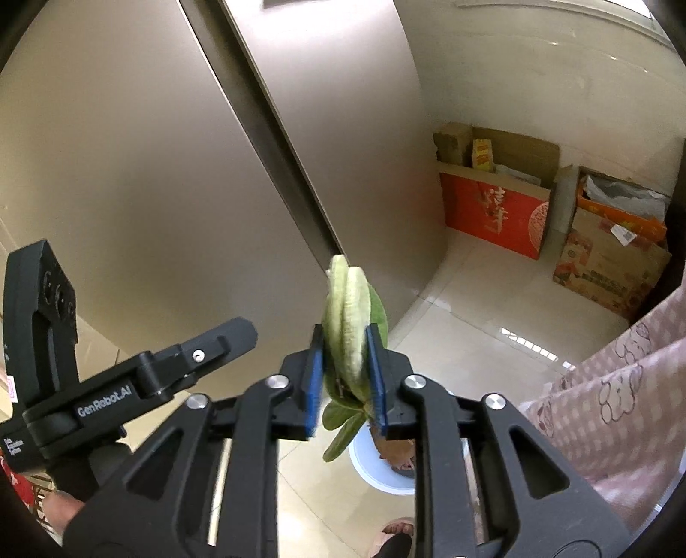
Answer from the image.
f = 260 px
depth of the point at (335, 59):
15 inches
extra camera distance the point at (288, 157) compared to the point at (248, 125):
3 inches
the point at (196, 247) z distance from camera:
14 inches
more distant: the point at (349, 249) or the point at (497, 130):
The point at (497, 130)
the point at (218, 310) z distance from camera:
17 inches
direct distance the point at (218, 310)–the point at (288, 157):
12 inches
